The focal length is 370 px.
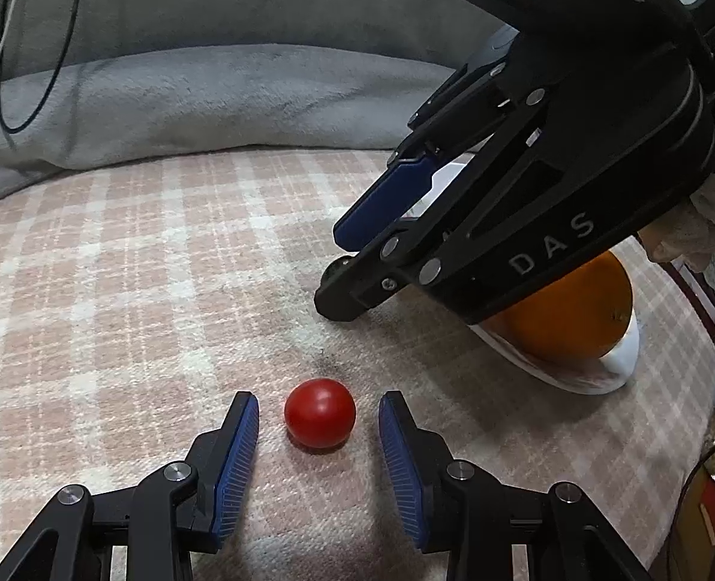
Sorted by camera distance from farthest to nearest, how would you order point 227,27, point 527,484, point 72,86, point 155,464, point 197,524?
point 227,27
point 72,86
point 527,484
point 155,464
point 197,524

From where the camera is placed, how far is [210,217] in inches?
7.46

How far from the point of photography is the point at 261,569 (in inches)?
3.45

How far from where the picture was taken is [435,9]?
27.2 centimetres

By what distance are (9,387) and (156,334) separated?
7.2 cm

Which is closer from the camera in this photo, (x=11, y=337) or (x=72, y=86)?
(x=11, y=337)

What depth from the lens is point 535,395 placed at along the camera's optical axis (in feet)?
0.549

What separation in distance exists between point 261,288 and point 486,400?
0.383 feet

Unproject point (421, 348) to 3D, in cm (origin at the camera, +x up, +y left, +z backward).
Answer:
(-2.7, -3.0, -17.0)

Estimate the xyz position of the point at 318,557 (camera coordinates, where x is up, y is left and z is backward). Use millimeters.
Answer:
(-86, 10, -96)

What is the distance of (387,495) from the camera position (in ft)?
0.384

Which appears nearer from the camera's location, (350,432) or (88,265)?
(350,432)

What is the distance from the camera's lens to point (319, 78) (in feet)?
0.831

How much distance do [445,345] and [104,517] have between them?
156 mm

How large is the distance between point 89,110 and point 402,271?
0.221 m

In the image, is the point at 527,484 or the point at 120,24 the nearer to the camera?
the point at 527,484

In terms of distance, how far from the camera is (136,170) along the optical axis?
0.203 meters

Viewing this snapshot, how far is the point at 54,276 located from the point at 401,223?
0.530ft

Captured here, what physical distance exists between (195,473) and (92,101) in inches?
8.99

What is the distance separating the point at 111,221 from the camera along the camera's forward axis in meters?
0.169

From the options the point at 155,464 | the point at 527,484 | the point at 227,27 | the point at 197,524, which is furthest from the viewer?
the point at 227,27

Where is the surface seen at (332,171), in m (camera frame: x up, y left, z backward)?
(0.086, 0.017, -0.258)

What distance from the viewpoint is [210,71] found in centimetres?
20.5
